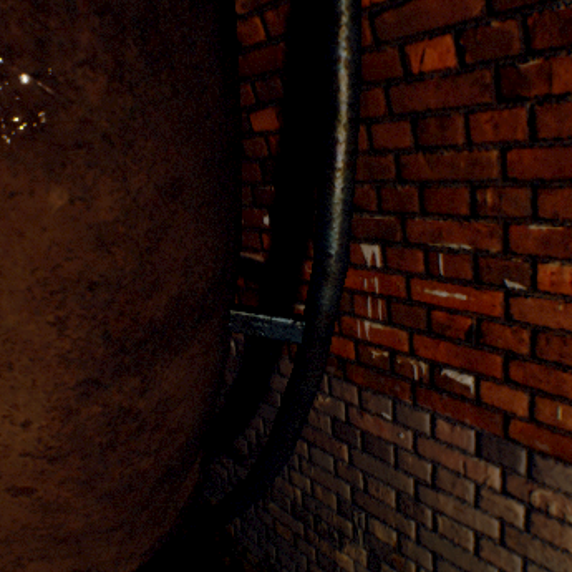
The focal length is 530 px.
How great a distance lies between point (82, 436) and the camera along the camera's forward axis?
119 centimetres

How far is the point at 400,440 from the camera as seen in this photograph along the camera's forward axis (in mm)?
1875

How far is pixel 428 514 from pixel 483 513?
23 centimetres

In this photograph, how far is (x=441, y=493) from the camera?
1.79m

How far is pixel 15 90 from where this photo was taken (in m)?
0.87

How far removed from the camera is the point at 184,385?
4.40ft

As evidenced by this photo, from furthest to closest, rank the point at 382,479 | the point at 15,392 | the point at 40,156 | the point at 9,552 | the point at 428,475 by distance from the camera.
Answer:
the point at 382,479, the point at 428,475, the point at 9,552, the point at 15,392, the point at 40,156

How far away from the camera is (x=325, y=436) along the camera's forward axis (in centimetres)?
219

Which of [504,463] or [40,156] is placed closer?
[40,156]

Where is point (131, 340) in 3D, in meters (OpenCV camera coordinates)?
(-0.33, 0.12, 1.13)

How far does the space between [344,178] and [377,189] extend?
361mm

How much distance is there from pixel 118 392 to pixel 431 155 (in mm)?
1008

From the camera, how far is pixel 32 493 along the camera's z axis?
1.25 m

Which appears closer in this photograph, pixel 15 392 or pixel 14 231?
pixel 14 231

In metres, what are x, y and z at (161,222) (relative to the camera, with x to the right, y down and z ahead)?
(-0.26, -0.13, 1.08)

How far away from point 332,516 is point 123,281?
66.0 inches

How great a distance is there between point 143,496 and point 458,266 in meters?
1.10

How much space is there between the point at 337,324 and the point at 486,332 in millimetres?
589

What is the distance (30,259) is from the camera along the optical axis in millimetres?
960

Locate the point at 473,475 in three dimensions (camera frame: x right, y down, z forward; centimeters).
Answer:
(58, 59, 167)

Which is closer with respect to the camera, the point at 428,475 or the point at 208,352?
the point at 208,352

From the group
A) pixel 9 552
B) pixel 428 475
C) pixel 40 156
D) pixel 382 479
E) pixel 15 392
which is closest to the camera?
pixel 40 156

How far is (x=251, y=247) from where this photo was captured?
2235mm
